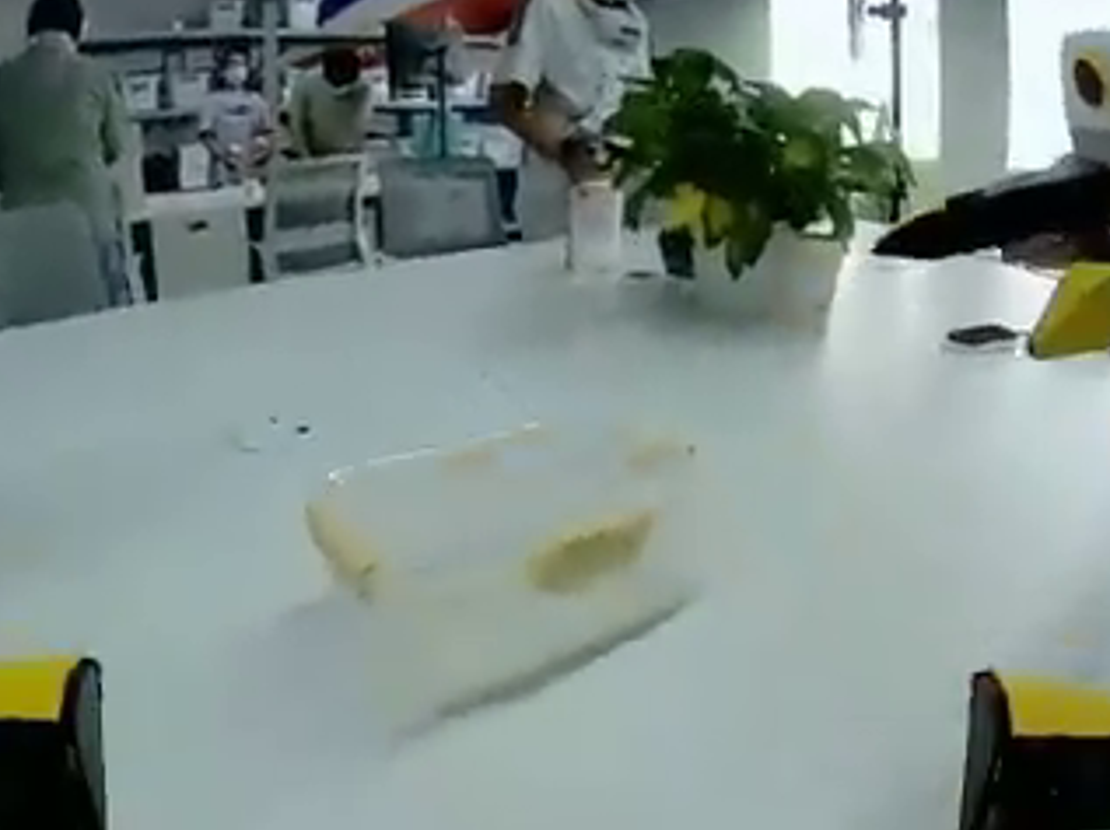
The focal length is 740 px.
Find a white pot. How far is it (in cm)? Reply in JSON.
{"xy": [789, 285], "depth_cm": 84.8}
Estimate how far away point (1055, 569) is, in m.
0.349
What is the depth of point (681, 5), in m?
6.377
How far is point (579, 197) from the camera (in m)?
1.145
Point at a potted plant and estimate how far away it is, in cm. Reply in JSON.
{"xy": [758, 173], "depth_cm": 81.0}
